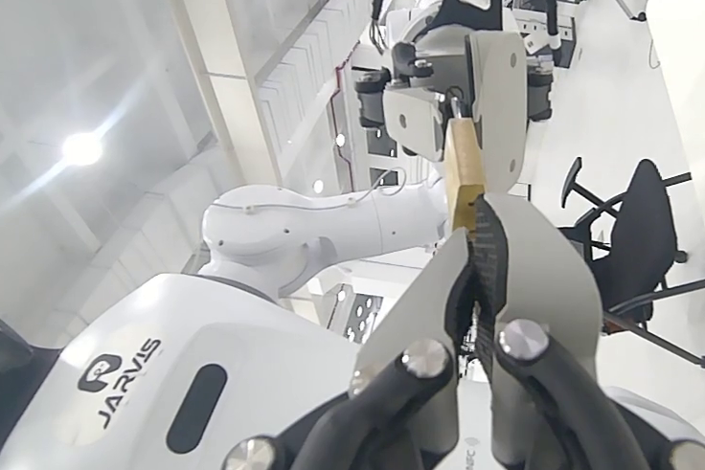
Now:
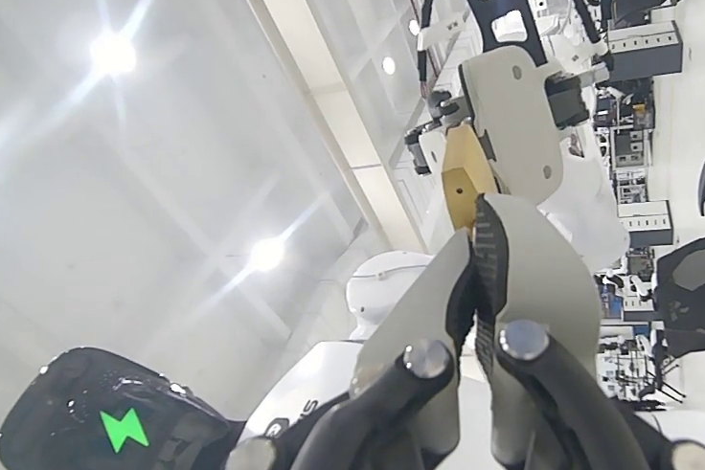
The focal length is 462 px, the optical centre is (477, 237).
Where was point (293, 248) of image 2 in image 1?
[119, 150]
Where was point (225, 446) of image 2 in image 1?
[28, 376]
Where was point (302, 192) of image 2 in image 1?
[142, 87]
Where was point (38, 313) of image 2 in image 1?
out of view
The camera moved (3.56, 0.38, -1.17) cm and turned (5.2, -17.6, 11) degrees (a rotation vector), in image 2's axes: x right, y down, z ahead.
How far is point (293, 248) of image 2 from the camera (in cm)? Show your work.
In image 1: (119, 150)
Lens distortion: too large to triangulate
Depth ≈ 398.7 cm
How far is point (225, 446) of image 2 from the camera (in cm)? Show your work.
In image 1: (28, 376)
Lens distortion: too large to triangulate
Depth ≈ 53.1 cm
